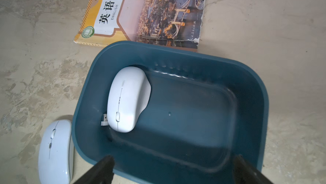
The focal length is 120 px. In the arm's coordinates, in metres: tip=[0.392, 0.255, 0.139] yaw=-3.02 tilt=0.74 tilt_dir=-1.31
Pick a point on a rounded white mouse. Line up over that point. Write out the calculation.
Rounded white mouse: pixel (128, 98)
Going straight down, the gripper lands at: (182, 145)
Error right in the image ~ -0.089 m
Error up in the image ~ 0.069 m
Image right, in the arm's axes = (cos(yaw), sin(yaw)) = (cos(-3.02), sin(-3.02)) = (-0.993, -0.121)
Image up, in the arm's axes = (-sin(yaw), cos(yaw)) = (0.121, -0.993)
Move = error right * image right + error up * image up = -0.089 * (-0.993, -0.121) + 0.069 * (0.121, -0.993) = (0.097, -0.058) m
Goal = tip + move = (0.392, 0.255) + (0.097, -0.058) = (0.489, 0.197) m
Length of the move = sqrt(0.097**2 + (-0.058)**2) = 0.113 m
Already lined up (within 0.02 m)? 0.113 >= 0.02, so no
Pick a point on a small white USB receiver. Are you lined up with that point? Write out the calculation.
Small white USB receiver: pixel (104, 119)
Going straight down, the gripper lands at: (182, 145)
Error right in the image ~ -0.137 m
Error up in the image ~ 0.038 m
Image right, in the arm's axes = (cos(yaw), sin(yaw)) = (cos(-3.02), sin(-3.02)) = (-0.993, -0.121)
Image up, in the arm's axes = (-sin(yaw), cos(yaw)) = (0.121, -0.993)
Move = error right * image right + error up * image up = -0.137 * (-0.993, -0.121) + 0.038 * (0.121, -0.993) = (0.141, -0.021) m
Goal = tip + move = (0.392, 0.255) + (0.141, -0.021) = (0.533, 0.234) m
Length of the move = sqrt(0.141**2 + (-0.021)**2) = 0.143 m
Lined up (within 0.02 m)? 0.143 >= 0.02, so no
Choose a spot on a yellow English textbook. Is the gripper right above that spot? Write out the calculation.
Yellow English textbook: pixel (142, 13)
Going straight down, the gripper lands at: (182, 145)
Error right in the image ~ -0.082 m
Error up in the image ~ 0.239 m
Image right, in the arm's axes = (cos(yaw), sin(yaw)) = (cos(-3.02), sin(-3.02)) = (-0.993, -0.121)
Image up, in the arm's axes = (-sin(yaw), cos(yaw)) = (0.121, -0.993)
Move = error right * image right + error up * image up = -0.082 * (-0.993, -0.121) + 0.239 * (0.121, -0.993) = (0.110, -0.227) m
Goal = tip + move = (0.392, 0.255) + (0.110, -0.227) = (0.502, 0.028) m
Length of the move = sqrt(0.110**2 + (-0.227)**2) = 0.252 m
Lined up (within 0.02 m)? 0.252 >= 0.02, so no
